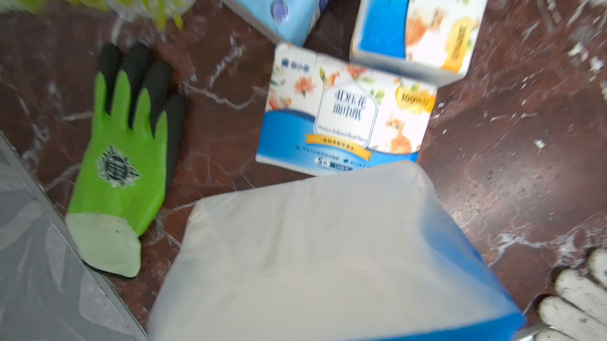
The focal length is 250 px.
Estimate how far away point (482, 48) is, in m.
0.25
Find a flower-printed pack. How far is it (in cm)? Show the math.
Pixel: (348, 115)
Endpoints: (266, 101), (422, 139)
Span in the image = √((422 - 266)² + (139 - 101)²) = 161 px
Physical span ≈ 12.8 cm
Distance = focal length · physical span / span in the image = 250 · 12.8 / 161 = 19.9 cm
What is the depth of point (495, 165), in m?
0.27
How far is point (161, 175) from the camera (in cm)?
27.6
